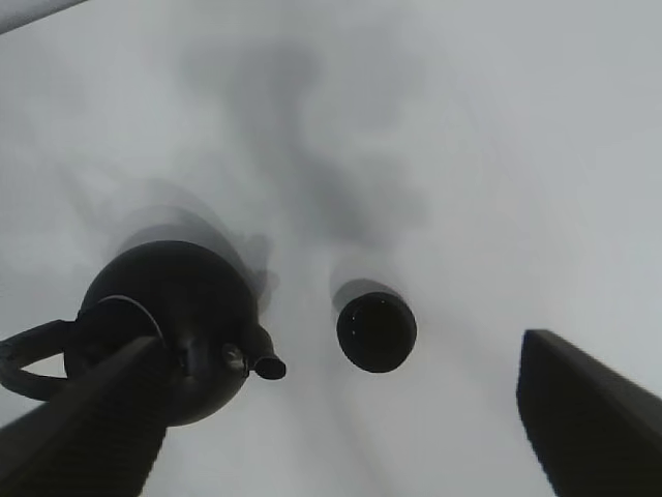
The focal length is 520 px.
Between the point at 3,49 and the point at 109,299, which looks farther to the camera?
the point at 3,49

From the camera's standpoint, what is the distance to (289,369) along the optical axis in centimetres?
35.0

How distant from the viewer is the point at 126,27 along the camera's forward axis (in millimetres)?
375

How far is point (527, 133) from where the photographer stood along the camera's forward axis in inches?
11.97

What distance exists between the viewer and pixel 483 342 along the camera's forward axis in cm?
10.9

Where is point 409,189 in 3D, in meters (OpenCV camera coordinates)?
(0.049, -0.026, 0.324)

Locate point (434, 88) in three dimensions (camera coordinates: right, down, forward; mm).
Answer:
(64, -88, 320)

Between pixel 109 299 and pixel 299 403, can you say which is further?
pixel 299 403

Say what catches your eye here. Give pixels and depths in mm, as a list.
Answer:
- kettle (171, 325): 281 mm

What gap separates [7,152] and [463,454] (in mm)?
393

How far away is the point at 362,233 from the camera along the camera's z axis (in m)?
0.332

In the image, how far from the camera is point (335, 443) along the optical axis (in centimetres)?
34.5

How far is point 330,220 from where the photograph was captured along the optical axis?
0.336 meters

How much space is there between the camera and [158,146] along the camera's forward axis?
14.48 inches

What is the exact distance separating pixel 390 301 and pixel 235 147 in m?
0.147

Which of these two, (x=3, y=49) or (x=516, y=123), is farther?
(x=3, y=49)

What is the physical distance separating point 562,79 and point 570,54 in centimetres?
1.5

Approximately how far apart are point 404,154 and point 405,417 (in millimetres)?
167
